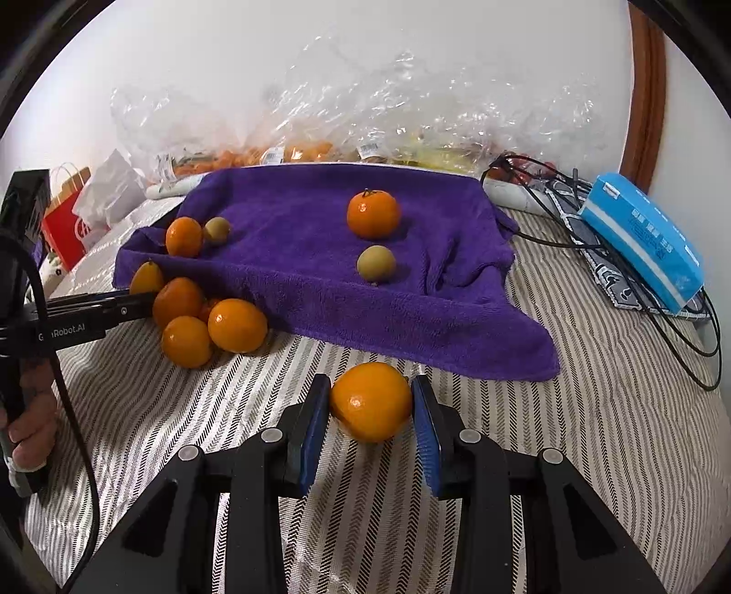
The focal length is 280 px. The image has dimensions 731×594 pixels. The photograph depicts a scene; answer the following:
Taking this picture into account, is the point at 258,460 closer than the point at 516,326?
Yes

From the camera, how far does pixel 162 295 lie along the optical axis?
0.154m

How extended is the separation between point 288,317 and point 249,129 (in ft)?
1.460

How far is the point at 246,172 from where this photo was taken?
319 mm

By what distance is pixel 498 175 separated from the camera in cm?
29.2

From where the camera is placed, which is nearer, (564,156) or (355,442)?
(355,442)

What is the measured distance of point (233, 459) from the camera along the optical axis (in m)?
0.065

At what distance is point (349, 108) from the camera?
0.347 m

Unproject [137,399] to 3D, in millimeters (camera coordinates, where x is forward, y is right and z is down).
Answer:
(130, -152, 57)

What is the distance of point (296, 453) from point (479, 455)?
4.9 centimetres

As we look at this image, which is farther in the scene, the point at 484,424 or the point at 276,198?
the point at 276,198

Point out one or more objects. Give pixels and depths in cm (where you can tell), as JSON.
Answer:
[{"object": "striped bedspread", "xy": [571, 434], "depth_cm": 11.3}, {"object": "red paper bag", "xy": [69, 229]}, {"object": "blue tissue pack", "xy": [640, 242]}, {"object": "towel", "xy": [297, 274]}, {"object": "round orange", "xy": [371, 402], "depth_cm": 9.9}]

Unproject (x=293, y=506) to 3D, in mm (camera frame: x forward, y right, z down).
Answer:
(98, -34, 85)

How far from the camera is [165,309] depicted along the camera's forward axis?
15.2 centimetres

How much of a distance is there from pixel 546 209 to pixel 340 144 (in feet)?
0.967

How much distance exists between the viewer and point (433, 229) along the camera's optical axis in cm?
24.1

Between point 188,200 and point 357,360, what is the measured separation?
0.286 m

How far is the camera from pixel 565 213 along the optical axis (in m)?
0.242
